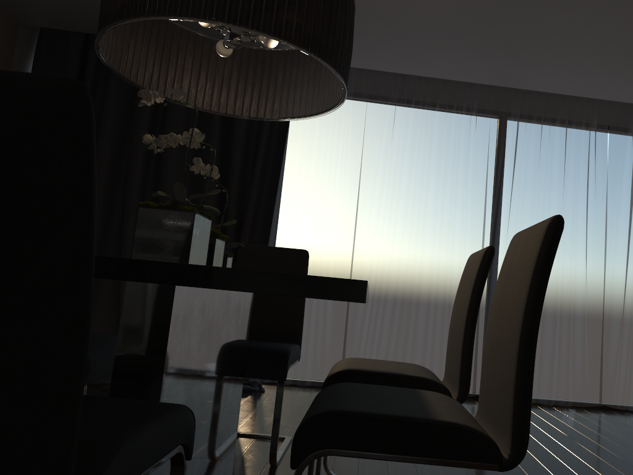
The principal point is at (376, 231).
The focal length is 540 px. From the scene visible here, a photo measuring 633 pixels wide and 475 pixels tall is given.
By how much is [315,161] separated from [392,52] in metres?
1.16

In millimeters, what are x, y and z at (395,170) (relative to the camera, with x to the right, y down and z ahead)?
(167, -523, 4608)

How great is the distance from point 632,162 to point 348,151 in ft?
8.23

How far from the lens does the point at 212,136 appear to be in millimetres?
4262

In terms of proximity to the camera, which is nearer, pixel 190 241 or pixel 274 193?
pixel 190 241

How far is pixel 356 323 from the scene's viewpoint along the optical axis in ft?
14.6

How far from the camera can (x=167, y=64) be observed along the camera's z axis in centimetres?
176

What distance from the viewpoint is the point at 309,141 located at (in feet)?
14.9

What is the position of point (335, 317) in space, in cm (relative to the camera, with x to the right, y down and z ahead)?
(-34, 70, 444)

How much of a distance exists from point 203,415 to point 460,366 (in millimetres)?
855

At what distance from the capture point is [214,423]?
1.77m

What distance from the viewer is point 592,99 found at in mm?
4864

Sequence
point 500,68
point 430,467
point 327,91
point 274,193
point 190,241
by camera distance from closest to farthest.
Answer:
1. point 190,241
2. point 327,91
3. point 430,467
4. point 500,68
5. point 274,193

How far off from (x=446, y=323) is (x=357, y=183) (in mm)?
1379

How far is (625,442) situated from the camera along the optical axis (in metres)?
3.40

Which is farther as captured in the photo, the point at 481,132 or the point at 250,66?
the point at 481,132

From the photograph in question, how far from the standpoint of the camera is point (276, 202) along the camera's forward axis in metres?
4.46

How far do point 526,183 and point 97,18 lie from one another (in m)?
3.57

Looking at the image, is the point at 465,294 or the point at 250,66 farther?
the point at 465,294

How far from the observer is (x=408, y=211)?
4559mm

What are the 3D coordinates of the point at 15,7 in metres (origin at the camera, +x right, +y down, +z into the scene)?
(-2.48, -1.55, 3.75)

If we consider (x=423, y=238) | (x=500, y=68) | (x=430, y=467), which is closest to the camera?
(x=430, y=467)

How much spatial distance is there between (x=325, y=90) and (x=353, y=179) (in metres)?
2.72
